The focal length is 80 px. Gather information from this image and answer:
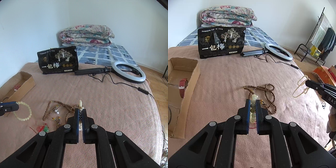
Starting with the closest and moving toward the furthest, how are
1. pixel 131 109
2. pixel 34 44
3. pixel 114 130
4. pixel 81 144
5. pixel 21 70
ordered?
pixel 81 144
pixel 114 130
pixel 131 109
pixel 21 70
pixel 34 44

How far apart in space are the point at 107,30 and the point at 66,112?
39.27 inches

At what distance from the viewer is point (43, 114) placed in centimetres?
25.0

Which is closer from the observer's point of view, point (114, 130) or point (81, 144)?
point (81, 144)

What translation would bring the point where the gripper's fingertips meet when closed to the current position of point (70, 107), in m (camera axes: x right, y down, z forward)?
(-0.039, 0.037, 0.148)

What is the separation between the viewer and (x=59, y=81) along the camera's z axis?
400mm

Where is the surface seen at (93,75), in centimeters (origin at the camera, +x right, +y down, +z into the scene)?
(5.1, -4.8, 43.8)

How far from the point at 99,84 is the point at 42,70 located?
1.155 feet

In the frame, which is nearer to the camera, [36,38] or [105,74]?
[105,74]

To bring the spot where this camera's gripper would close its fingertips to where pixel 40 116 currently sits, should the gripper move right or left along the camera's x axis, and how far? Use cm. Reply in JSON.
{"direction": "left", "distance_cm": 15.2}

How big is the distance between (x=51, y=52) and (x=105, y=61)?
0.418 m

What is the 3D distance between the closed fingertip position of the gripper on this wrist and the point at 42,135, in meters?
0.077

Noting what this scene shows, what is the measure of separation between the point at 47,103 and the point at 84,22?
4.986 feet

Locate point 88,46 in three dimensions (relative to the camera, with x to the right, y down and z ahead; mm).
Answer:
(72, -511, 1006)

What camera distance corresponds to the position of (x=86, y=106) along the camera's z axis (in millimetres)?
282

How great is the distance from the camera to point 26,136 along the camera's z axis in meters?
0.173

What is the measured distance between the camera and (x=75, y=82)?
1.276ft

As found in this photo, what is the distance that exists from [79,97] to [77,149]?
0.199 metres

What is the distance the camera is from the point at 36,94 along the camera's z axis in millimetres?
329

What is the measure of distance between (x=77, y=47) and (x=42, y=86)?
0.767 meters

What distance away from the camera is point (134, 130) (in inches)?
7.72

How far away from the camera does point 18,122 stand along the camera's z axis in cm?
20.7

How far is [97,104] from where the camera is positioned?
0.948ft

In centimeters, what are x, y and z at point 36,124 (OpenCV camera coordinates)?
(-16.5, 14.0, 21.5)

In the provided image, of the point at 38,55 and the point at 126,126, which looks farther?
the point at 38,55

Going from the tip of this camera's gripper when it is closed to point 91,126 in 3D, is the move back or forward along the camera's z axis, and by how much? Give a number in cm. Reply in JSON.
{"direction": "back", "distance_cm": 5.0}

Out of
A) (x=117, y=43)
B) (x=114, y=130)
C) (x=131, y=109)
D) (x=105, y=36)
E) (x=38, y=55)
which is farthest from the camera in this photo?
(x=117, y=43)
